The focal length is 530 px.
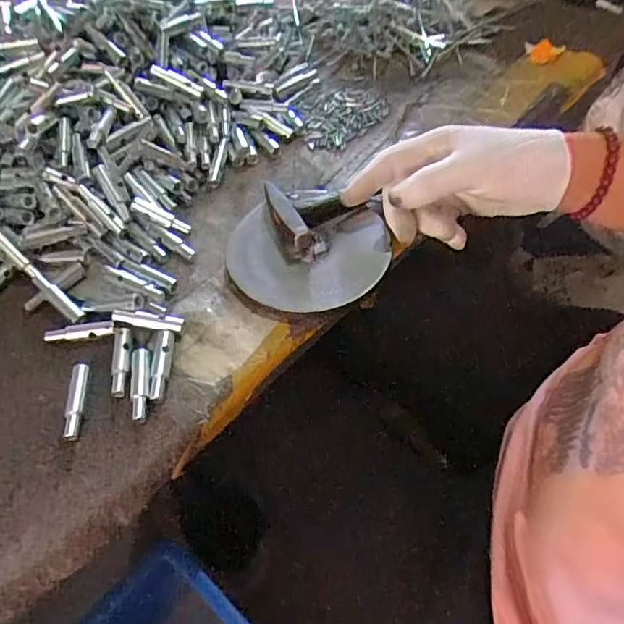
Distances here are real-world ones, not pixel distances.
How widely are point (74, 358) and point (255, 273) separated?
143 millimetres

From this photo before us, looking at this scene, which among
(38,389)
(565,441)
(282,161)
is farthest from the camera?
(282,161)

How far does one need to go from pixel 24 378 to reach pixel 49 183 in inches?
6.41

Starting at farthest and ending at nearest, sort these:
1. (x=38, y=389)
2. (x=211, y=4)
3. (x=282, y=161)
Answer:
(x=211, y=4), (x=282, y=161), (x=38, y=389)

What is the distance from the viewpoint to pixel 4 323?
0.40 m

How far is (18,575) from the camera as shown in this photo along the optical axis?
291 millimetres

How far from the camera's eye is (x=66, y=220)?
42.8 centimetres

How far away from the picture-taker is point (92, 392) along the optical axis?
35.6 cm

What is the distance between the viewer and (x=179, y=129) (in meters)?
0.48

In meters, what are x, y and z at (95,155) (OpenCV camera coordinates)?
(-0.182, -0.132, 0.446)

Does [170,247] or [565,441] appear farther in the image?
[170,247]

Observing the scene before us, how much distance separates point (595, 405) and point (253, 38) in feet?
1.58

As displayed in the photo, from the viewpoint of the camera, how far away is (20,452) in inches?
13.27

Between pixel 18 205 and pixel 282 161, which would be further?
pixel 282 161

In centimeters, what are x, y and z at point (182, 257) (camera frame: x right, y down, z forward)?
(-10.4, -4.4, 42.2)

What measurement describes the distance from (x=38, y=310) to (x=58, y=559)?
183mm

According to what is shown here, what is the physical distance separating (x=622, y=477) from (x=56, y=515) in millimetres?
305

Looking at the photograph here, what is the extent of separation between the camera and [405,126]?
0.51m

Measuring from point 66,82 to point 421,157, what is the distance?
1.063ft

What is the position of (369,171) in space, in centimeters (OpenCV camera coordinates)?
(4.4, -10.7, 40.6)

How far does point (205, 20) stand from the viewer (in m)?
0.55

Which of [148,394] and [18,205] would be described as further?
[18,205]

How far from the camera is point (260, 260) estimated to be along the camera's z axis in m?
0.41
